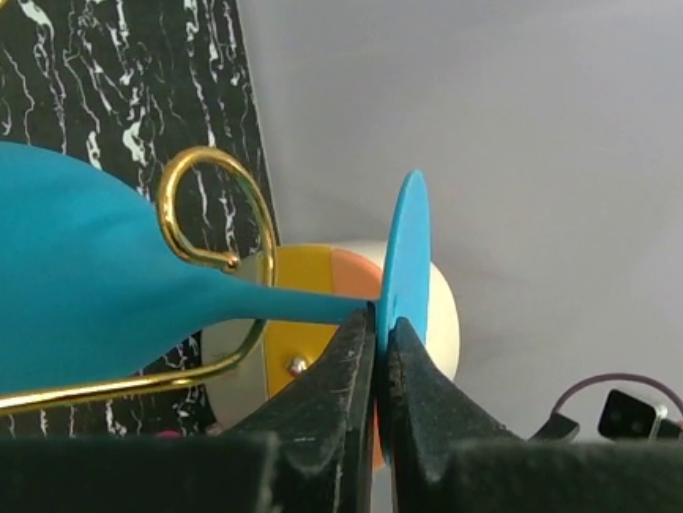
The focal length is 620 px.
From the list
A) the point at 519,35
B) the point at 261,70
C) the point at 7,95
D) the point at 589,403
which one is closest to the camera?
the point at 7,95

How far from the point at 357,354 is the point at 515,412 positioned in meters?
0.762

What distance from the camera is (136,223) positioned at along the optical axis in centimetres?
17.3

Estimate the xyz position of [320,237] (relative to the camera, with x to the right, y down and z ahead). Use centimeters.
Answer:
(-2.7, -2.7, 87.2)

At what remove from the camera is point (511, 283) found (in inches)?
30.40

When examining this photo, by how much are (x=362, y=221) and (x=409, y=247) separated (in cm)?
68.7

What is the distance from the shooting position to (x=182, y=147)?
2.203 feet

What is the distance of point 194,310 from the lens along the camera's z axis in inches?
6.39

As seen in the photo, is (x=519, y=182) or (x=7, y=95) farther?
(x=519, y=182)

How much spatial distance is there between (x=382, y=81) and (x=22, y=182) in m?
0.663

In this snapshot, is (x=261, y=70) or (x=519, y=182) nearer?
(x=519, y=182)

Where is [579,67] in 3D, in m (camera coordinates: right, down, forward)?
(0.272, -0.216, 0.679)

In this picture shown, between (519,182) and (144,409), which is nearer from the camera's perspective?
(144,409)

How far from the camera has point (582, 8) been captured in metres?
0.664

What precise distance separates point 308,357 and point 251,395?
0.261ft

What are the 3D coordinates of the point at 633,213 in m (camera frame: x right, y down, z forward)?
(0.337, -0.049, 0.689)

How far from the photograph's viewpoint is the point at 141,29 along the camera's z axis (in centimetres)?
62.4

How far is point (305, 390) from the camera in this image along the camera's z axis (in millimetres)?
93

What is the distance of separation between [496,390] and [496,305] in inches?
4.66

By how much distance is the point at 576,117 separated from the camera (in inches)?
27.27

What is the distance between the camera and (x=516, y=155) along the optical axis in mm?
732

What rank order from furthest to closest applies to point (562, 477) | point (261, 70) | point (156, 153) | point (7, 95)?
point (261, 70) → point (156, 153) → point (7, 95) → point (562, 477)

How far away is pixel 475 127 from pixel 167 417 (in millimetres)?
476
